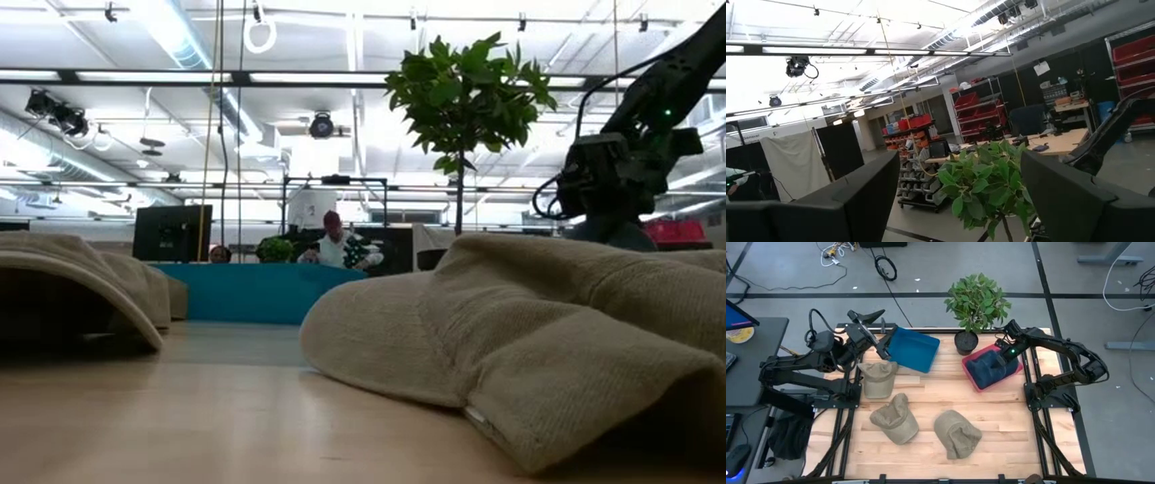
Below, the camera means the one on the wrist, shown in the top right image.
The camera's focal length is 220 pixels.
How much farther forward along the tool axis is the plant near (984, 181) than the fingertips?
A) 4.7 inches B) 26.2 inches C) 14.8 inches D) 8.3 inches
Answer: D) 8.3 inches
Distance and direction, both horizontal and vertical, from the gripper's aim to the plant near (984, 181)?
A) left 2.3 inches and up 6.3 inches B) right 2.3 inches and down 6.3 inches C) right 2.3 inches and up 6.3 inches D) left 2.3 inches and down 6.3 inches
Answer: B) right 2.3 inches and down 6.3 inches
